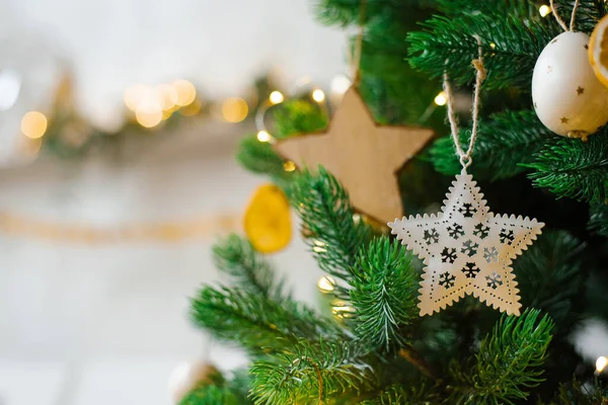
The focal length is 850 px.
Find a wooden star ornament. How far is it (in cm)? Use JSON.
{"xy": [360, 156], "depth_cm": 54.4}
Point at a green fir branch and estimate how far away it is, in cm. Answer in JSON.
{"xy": [257, 318], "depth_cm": 49.5}
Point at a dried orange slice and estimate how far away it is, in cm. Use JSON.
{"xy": [269, 220], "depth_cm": 62.7}
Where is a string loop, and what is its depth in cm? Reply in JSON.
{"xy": [474, 111], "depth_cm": 45.6}
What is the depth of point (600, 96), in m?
0.420
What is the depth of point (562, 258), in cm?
50.3
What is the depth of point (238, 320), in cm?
49.3
